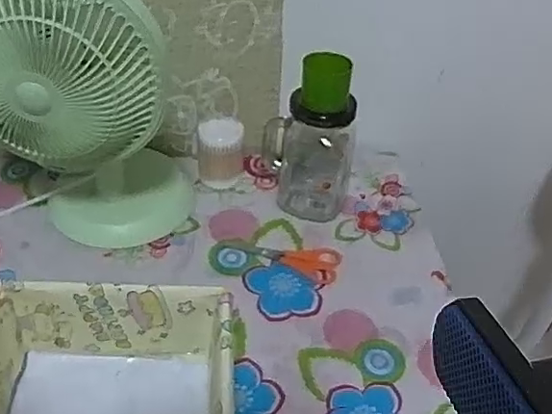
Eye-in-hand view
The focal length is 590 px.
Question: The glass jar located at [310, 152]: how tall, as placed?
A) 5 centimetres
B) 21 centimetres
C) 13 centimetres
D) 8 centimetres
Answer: C

